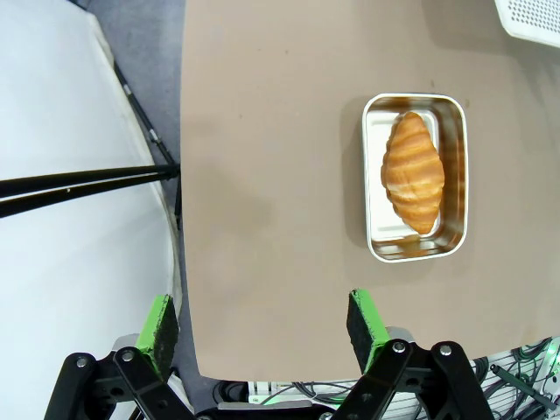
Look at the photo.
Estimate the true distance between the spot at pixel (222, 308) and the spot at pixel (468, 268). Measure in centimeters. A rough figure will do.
They're about 35 cm apart.
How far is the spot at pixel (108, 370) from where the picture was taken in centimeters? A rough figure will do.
That's 9 cm.
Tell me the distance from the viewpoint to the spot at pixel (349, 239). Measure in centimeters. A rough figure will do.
The depth is 39 cm.
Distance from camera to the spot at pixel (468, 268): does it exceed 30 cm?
yes
